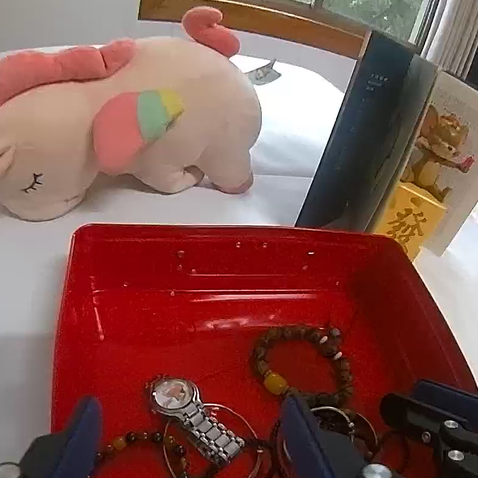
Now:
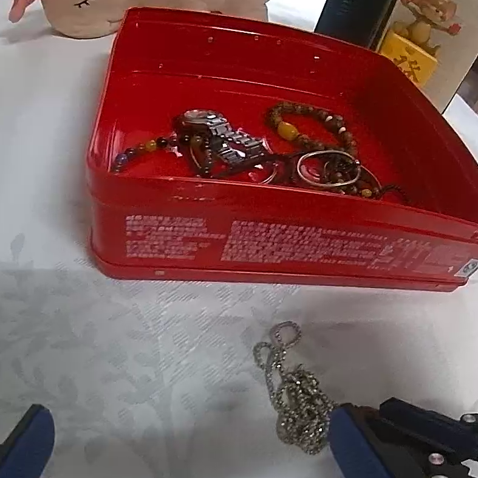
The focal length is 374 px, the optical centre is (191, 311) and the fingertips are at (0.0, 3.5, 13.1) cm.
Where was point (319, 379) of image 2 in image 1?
out of view
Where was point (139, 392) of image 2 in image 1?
out of view
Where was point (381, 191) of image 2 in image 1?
[378, 442]
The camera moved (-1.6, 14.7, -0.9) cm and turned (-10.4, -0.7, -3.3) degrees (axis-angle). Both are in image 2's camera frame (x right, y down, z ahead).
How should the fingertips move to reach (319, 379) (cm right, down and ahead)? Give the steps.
Same point in image 1: out of view, so can't triangulate
Depth: about 17.4 cm
Right of the camera: about 6.3 cm
Down from the camera: about 3.3 cm
Offset = (right, down, depth) - fingertips = (6.3, 3.3, 17.4) - (0.0, 3.5, 13.1) = (6.3, -0.2, 4.3) cm
If I closed now, would that point be between the fingertips? no
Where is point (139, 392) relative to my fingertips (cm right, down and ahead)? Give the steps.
Same point in image 1: out of view, so can't triangulate
Depth: about 15.9 cm
Right of the camera = (x - centre x) * depth / focal length = (139 - 191) * 15.9 / 374 = -2.2 cm
Down from the camera = (y - centre y) * depth / focal length = (392 - 311) * 15.9 / 374 = 3.4 cm
Offset = (right, down, depth) - fingertips = (-2.2, 3.4, 15.9) - (0.0, 3.5, 13.1) = (-2.2, -0.1, 2.8) cm
If I closed now, would that point be between the fingertips? no
